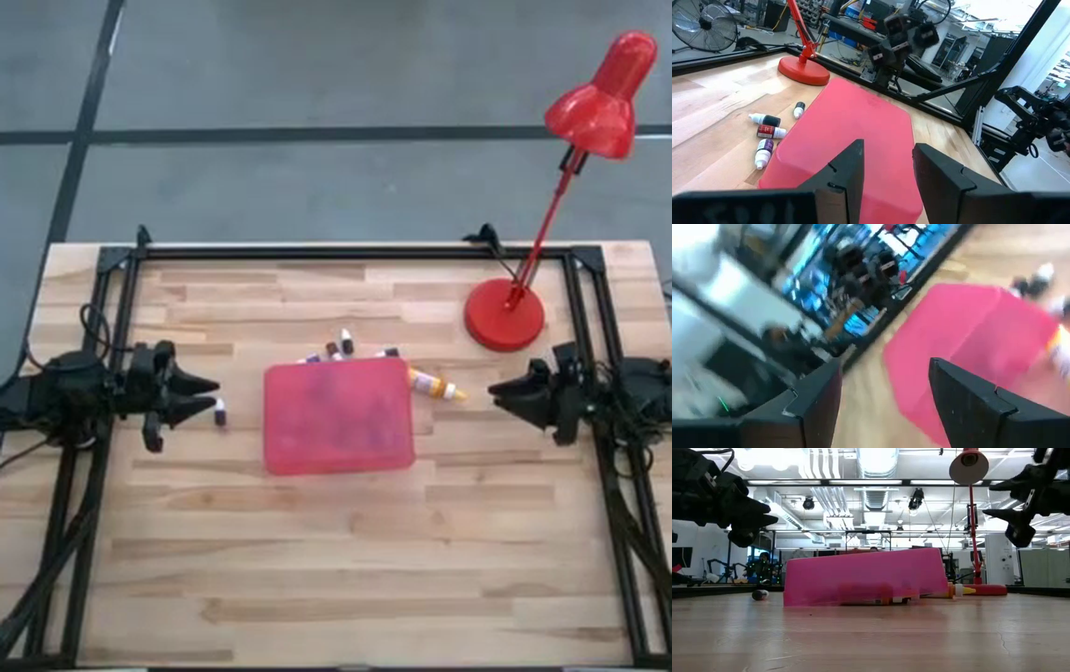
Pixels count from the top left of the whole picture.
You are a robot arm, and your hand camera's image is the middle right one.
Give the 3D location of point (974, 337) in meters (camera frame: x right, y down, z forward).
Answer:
(0.105, 0.001, 0.241)

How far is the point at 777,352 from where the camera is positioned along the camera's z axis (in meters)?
0.800

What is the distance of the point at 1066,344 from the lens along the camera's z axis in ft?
0.699

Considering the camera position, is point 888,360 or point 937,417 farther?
point 888,360

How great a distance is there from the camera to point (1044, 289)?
12.54 inches

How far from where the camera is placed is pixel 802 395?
0.227ft

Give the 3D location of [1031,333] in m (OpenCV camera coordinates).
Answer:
(0.167, -0.002, 0.246)

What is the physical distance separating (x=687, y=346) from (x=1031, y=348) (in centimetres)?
206.2

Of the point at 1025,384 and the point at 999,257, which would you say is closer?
the point at 1025,384

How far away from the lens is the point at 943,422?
98 mm

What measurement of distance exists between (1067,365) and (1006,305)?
0.073 metres

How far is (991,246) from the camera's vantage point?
0.520m

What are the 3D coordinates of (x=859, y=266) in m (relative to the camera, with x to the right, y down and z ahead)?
(-0.029, -0.172, 0.580)

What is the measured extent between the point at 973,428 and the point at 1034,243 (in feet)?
1.481

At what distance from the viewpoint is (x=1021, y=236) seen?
45.0 cm

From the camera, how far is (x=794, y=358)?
823 mm

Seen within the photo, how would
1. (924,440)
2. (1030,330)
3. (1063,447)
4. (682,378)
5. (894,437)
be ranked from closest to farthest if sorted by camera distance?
(1063,447), (1030,330), (924,440), (894,437), (682,378)

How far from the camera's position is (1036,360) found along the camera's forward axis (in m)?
0.265

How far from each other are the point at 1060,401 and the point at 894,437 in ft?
0.797

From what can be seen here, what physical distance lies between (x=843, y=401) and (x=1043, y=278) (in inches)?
21.87

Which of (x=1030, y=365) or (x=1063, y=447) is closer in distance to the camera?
(x=1063, y=447)

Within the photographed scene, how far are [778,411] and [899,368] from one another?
11.46 inches

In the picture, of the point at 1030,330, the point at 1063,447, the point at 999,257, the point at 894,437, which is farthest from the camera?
the point at 999,257
